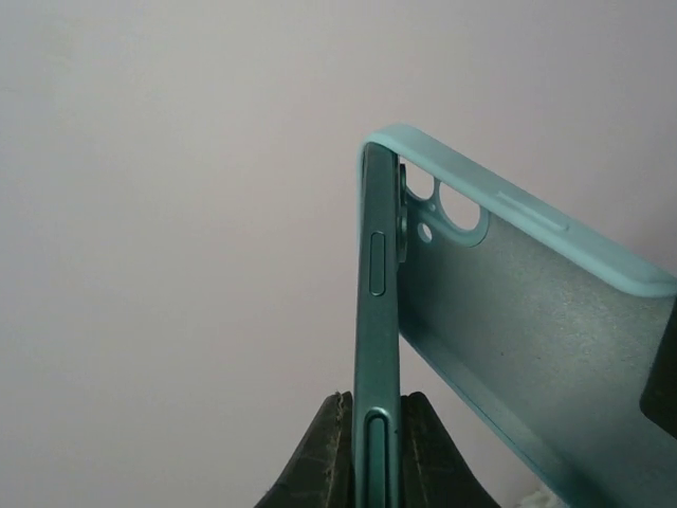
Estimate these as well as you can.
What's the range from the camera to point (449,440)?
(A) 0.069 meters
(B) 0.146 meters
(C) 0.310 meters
(A)
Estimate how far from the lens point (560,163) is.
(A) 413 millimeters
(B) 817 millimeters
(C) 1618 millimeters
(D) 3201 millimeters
(A)
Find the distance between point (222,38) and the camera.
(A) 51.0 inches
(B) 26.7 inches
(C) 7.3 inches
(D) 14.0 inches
(D)
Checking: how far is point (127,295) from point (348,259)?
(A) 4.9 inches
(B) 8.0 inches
(B)
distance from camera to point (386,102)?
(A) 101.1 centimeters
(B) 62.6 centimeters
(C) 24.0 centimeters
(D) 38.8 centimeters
(D)
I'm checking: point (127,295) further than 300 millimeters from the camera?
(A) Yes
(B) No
(A)
